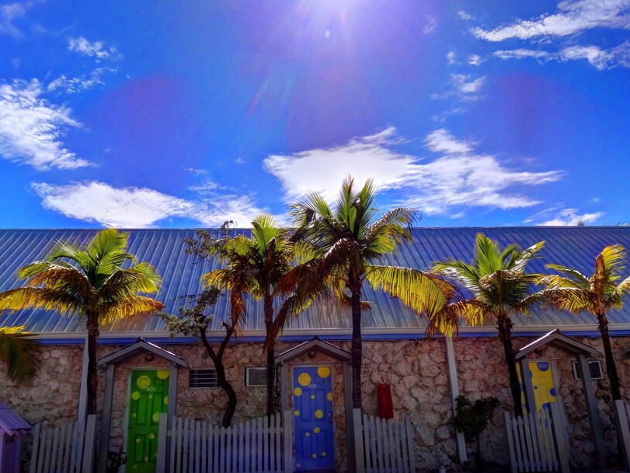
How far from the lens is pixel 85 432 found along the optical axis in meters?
10.3

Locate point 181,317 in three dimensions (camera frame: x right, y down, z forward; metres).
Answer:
(-2.95, 1.78, 11.51)

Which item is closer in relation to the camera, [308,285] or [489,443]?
[308,285]

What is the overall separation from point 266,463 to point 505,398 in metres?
6.10

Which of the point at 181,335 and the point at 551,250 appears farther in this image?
the point at 551,250

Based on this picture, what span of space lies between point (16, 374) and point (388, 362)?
8463 mm

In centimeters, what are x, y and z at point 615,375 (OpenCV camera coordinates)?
(674, 312, 1195)

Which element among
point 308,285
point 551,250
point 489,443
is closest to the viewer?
point 308,285

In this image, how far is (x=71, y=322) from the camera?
40.9ft

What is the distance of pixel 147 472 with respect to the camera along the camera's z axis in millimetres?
11506

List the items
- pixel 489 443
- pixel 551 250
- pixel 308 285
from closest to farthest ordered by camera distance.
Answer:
pixel 308 285 < pixel 489 443 < pixel 551 250

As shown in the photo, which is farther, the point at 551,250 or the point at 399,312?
the point at 551,250

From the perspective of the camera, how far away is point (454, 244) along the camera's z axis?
17.5 metres

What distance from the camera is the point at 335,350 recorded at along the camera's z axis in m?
11.9

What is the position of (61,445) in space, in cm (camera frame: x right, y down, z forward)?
(-497, 410, 1011)

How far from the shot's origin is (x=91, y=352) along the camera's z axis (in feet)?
35.1

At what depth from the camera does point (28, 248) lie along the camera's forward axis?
53.4 feet

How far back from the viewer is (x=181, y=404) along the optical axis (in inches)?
465

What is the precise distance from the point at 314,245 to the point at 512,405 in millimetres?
6245

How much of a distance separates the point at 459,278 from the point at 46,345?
9.86 metres

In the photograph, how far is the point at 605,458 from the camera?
1208 centimetres

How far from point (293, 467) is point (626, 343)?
8866 millimetres

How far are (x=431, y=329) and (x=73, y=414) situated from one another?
827 cm
